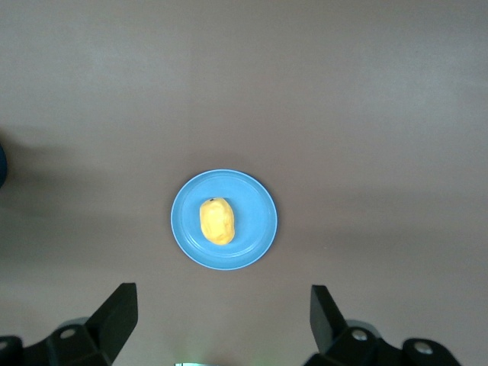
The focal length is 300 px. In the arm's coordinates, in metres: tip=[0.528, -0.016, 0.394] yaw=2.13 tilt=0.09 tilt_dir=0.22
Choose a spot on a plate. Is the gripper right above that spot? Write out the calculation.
Plate: pixel (249, 200)
Going straight down, the gripper lands at: (243, 175)
Gap right in the image ≈ 0.009 m
Gap up in the image ≈ -0.049 m
Image right, in the arm's axes = (cos(yaw), sin(yaw)) = (cos(2.13), sin(2.13)) = (-0.531, 0.848)
Image up, in the arm's axes = (-sin(yaw), cos(yaw)) = (-0.848, -0.531)
Move = gap right · image right + gap up · image up = 0.009 · (-0.531, 0.848) + (-0.049) · (-0.848, -0.531) = (0.037, 0.034) m
New position = tip + move = (0.528, -0.016) + (0.037, 0.034) = (0.565, 0.018) m
Distance to move = √(0.037² + 0.034²) = 0.050 m
Lined up (within 0.02 m)? 0.050 ≥ 0.02, so no
